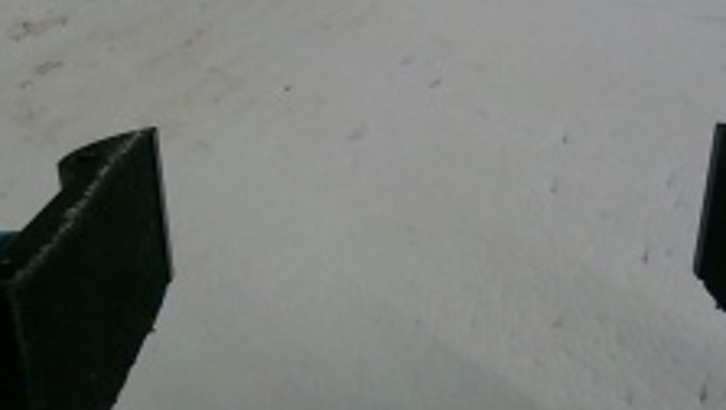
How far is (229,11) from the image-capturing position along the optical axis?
0.248 m

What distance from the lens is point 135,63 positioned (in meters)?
0.227

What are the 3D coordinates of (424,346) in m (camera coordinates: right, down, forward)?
(0.012, 0.028, 0.146)

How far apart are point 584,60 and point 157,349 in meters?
0.146

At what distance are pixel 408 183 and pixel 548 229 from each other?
3.6cm

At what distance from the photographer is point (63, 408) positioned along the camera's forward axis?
7.1cm

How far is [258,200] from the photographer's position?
0.584 feet

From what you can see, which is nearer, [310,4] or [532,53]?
[532,53]

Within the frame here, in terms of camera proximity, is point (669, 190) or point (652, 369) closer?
point (652, 369)

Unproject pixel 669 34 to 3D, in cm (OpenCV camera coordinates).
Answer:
(9.7, -5.4, 22.0)

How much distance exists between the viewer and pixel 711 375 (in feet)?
0.451

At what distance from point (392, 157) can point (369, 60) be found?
0.047 meters

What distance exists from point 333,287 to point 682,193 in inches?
3.41

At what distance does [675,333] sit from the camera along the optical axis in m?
0.144

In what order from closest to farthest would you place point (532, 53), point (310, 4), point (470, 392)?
point (470, 392)
point (532, 53)
point (310, 4)

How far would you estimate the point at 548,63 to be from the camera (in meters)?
0.212

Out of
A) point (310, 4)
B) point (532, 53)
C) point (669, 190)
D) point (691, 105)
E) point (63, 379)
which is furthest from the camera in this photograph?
point (310, 4)

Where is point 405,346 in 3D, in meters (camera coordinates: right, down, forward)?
(0.009, 0.028, 0.146)

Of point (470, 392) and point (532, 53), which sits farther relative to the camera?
point (532, 53)

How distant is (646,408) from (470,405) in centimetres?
3.2

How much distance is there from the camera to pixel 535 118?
194mm

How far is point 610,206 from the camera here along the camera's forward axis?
0.169m

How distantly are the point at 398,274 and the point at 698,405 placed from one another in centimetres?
6.3
